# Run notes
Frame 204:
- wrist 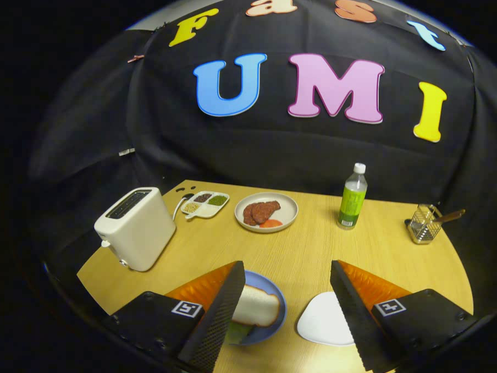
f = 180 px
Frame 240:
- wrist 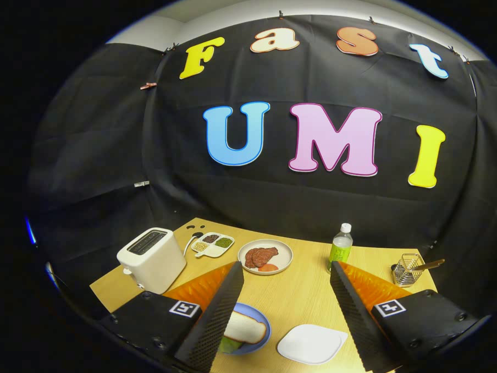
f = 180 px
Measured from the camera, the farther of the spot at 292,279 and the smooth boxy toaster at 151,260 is the spot at 292,279.
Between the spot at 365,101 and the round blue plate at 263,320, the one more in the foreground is the round blue plate at 263,320.
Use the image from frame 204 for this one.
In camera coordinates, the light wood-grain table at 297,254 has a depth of 15 inches.
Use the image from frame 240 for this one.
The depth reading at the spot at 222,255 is 25 inches.
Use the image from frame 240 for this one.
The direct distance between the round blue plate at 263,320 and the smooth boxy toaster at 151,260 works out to 14 inches.
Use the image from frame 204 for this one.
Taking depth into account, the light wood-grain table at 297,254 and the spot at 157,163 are 36 inches apart.
